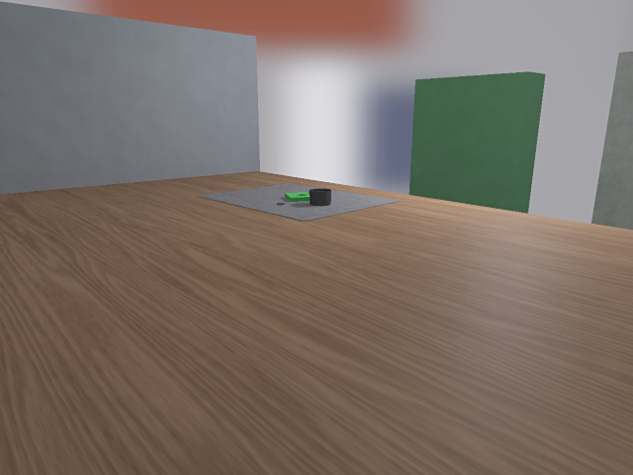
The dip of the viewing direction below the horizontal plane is 15 deg.
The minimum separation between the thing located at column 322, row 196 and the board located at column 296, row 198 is 0.021 metres.
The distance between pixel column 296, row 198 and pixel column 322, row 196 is 0.090 metres.
